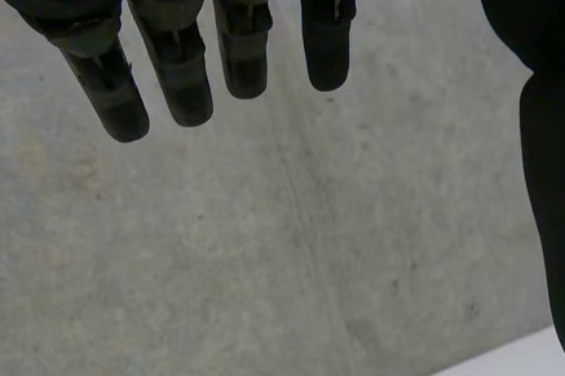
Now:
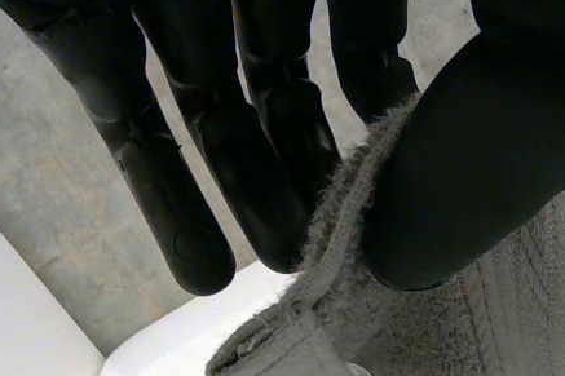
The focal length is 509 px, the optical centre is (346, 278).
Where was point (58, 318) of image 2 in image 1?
out of view
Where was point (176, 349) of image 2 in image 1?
out of view
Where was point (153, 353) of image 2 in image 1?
out of view
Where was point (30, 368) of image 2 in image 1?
out of view
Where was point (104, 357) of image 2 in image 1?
out of view
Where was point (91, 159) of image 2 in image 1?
out of view
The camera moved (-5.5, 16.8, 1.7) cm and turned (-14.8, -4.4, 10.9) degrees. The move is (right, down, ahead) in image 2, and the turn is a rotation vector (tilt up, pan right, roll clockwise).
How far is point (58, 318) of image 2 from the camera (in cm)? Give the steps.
Match in image 1: out of view, so can't triangulate
Depth ~ 61.8 cm
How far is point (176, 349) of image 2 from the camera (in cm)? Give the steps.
Match in image 1: out of view, so can't triangulate
Depth ~ 54.8 cm
